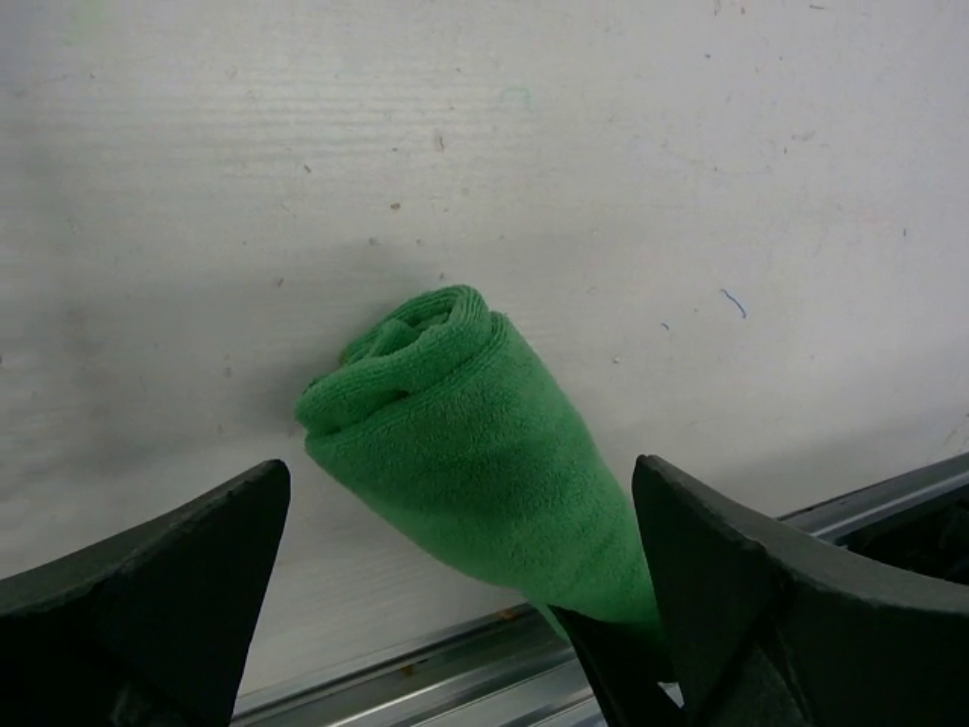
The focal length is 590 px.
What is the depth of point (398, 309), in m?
0.217
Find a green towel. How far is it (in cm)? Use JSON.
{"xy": [442, 420], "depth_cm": 16.7}
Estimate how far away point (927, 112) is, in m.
0.328
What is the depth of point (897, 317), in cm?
35.8
